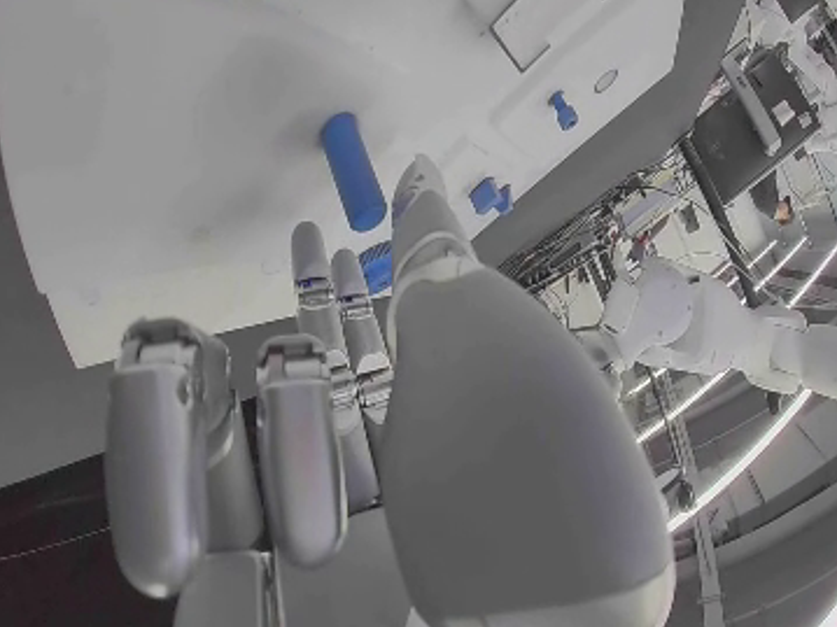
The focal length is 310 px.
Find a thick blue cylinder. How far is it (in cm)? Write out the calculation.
Pixel: (355, 180)
Edges: (335, 117), (372, 230)
Apparent size = √((372 - 335)² + (230 - 117)²) = 119 px
True size ≈ 4.3 cm
Depth = focal length × true size / apparent size = 310 × 4.3 / 119 = 11.2 cm
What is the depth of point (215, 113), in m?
0.089
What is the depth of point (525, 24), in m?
0.105
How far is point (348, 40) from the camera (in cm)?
9.8
